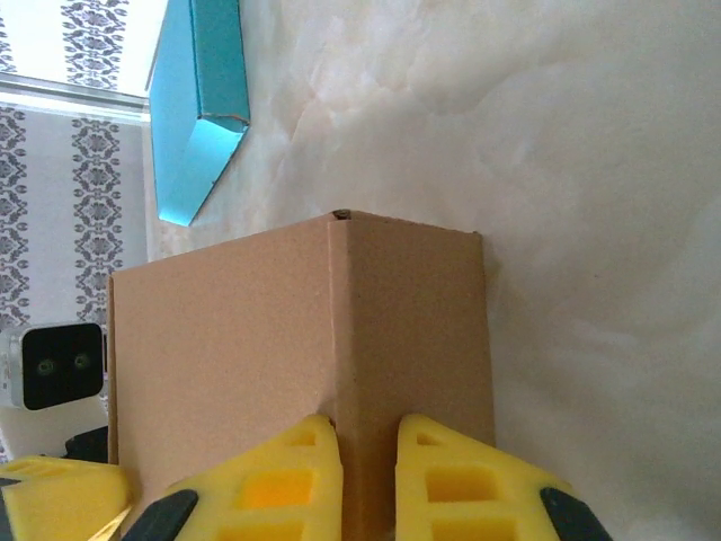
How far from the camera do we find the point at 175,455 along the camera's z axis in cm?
14.0

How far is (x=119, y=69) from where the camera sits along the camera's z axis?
0.678 m

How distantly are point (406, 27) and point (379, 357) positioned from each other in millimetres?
111

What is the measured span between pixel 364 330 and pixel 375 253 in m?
0.016

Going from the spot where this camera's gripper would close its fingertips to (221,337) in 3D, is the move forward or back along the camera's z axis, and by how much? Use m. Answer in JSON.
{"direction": "forward", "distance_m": 0.026}

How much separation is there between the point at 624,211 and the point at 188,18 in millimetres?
284

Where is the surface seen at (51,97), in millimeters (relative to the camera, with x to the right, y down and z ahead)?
(-504, -289, 713)

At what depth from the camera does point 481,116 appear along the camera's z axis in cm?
11.7

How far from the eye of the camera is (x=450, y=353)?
10.3 centimetres

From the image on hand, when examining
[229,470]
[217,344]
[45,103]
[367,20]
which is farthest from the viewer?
[45,103]

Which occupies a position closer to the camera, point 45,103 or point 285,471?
point 285,471

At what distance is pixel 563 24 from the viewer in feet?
0.316

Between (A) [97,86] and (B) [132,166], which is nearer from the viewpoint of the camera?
(A) [97,86]

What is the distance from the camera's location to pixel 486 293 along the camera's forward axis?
0.386 ft

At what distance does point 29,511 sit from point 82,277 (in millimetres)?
684

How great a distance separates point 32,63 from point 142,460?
29.51 inches

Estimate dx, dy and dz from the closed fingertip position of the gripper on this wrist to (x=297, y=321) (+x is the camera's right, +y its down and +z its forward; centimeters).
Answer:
(-1.4, -2.5, 0.1)

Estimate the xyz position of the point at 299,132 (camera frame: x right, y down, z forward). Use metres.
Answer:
(-0.030, -0.069, 0.214)

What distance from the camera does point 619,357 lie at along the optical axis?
88mm

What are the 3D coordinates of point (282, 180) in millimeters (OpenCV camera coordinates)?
(-41, -50, 233)

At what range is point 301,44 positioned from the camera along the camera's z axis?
0.208m

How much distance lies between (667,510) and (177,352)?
130mm

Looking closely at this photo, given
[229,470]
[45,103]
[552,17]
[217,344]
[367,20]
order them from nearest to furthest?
1. [229,470]
2. [552,17]
3. [217,344]
4. [367,20]
5. [45,103]

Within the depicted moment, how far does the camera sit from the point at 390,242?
0.091 metres

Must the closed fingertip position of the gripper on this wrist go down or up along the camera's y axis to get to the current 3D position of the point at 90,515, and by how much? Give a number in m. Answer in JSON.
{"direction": "down", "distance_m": 0.051}

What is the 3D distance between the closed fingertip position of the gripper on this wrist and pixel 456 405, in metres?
0.024

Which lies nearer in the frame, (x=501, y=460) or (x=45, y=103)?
(x=501, y=460)
